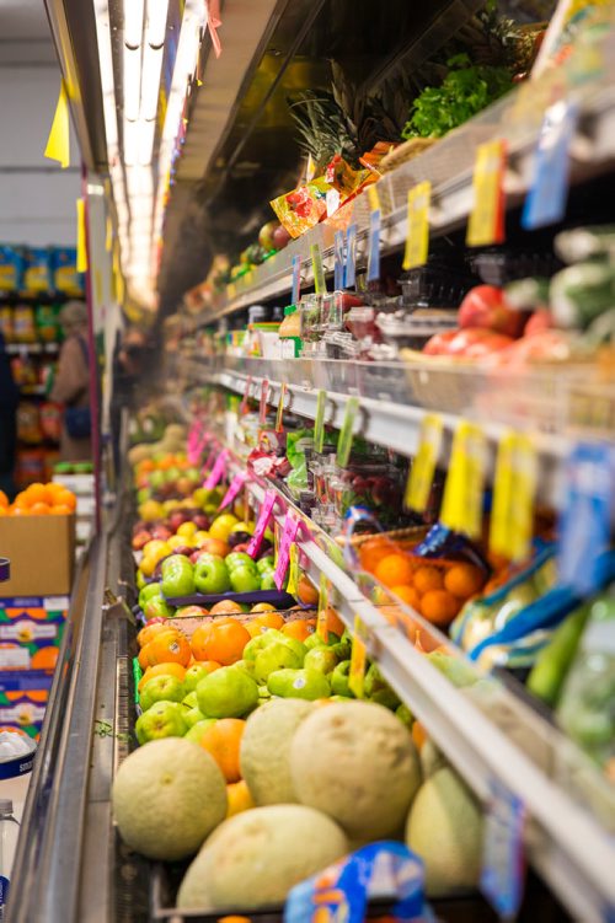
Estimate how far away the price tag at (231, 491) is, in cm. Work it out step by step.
Endpoints: (241, 472), (223, 510)
True size ≈ 15.9 cm
Size in pixels = √((241 − 223)² + (510 − 472)²) = 42 px
Focal length ≈ 960 px
Distance from the camera = focal length × true size ÷ size in pixels = 960 × 15.9 ÷ 42 = 363.4 cm
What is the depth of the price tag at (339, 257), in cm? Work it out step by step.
Endpoints: (339, 230), (339, 291)
True size ≈ 12.9 cm
Size in pixels = 291 − 230 = 61 px
Distance from the camera = focal length × true size ÷ size in pixels = 960 × 12.9 ÷ 61 = 203.0 cm
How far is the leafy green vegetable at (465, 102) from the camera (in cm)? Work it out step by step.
Endpoints: (404, 139), (503, 67)
True size ≈ 26.3 cm
Size in pixels = √((503 − 404)² + (139 − 67)²) = 122 px
Distance from the camera = focal length × true size ÷ size in pixels = 960 × 26.3 ÷ 122 = 207.0 cm
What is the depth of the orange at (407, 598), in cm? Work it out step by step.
Endpoints: (391, 589), (418, 609)
True size ≈ 6.2 cm
Size in pixels = √((418 − 391)² + (609 − 589)²) = 34 px
Distance from the camera = focal length × true size ÷ size in pixels = 960 × 6.2 ÷ 34 = 175.1 cm
